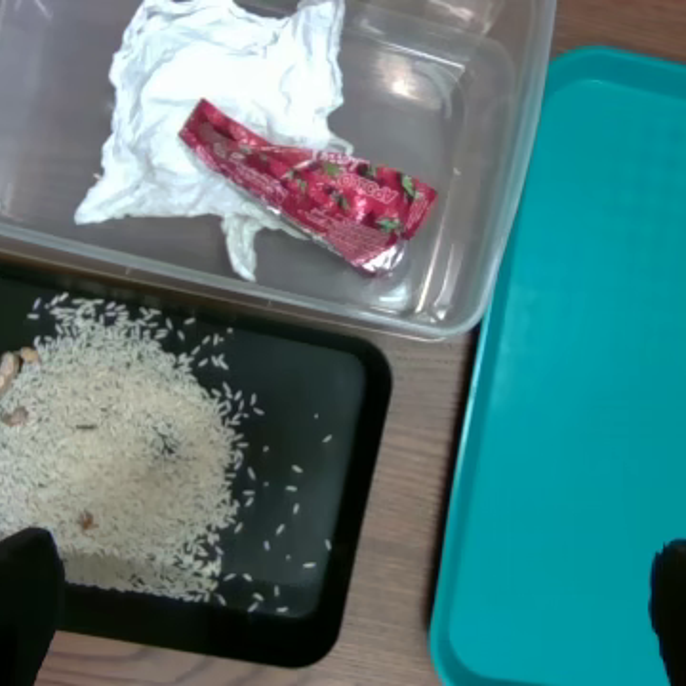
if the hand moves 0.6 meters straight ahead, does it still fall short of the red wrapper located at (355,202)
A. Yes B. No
B. No

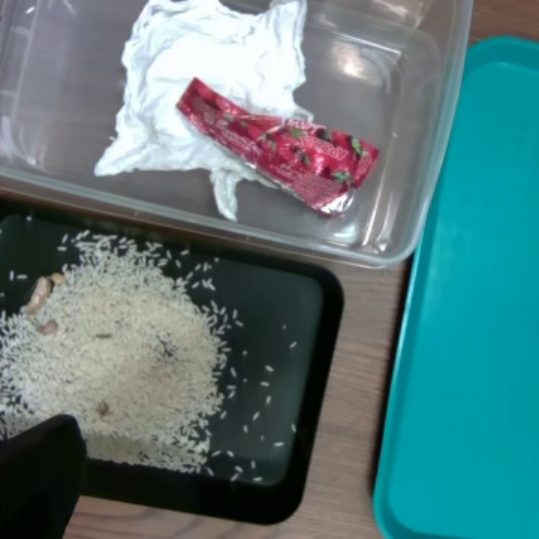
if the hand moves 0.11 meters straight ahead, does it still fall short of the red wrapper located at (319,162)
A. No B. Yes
B. Yes

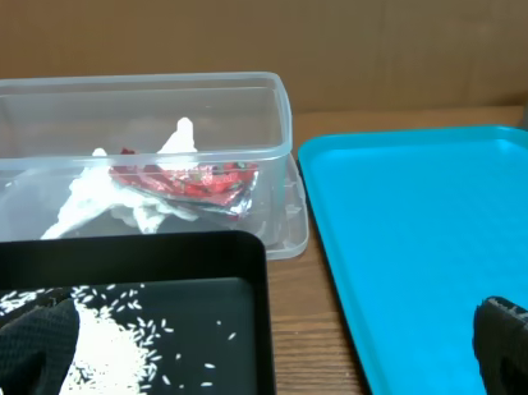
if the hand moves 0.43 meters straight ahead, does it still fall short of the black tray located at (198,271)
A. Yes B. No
B. No

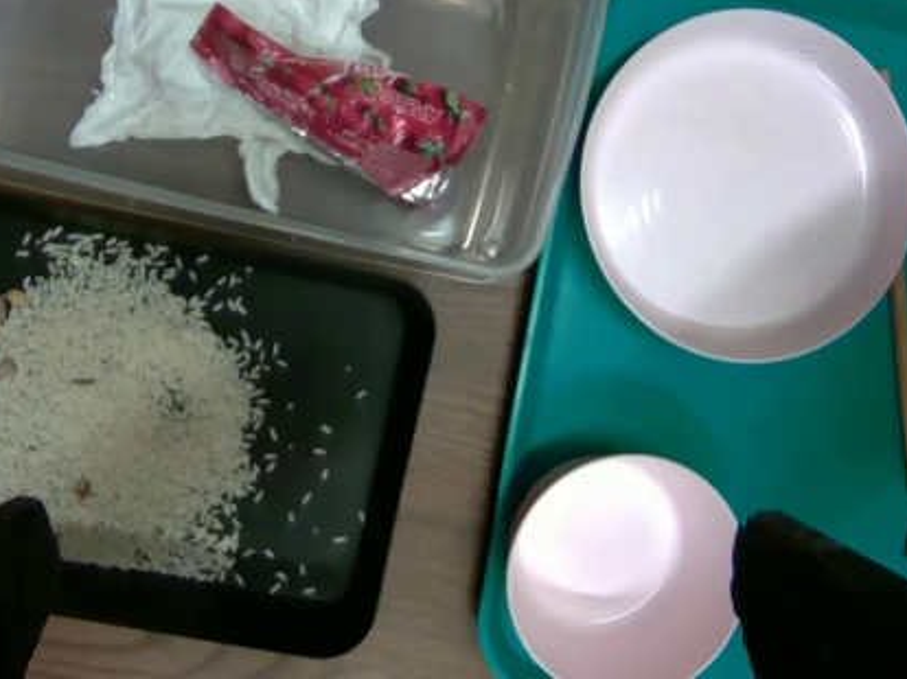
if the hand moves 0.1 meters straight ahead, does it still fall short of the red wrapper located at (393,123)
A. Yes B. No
A. Yes

